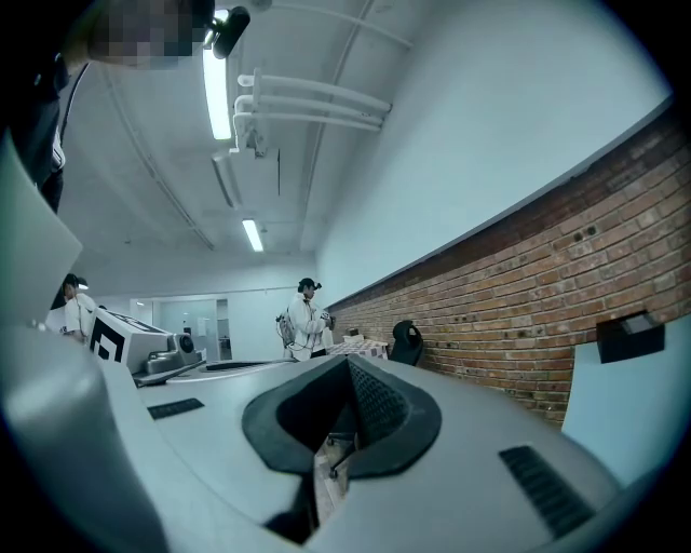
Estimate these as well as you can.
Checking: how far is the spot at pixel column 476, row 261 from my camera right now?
0.81m.

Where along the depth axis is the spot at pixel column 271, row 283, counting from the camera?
4.10m.

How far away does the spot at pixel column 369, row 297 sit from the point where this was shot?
2.06m.

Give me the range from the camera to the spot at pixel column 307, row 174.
2.21m.

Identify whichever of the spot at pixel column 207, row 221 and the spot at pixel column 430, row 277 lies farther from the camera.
The spot at pixel column 207, row 221.

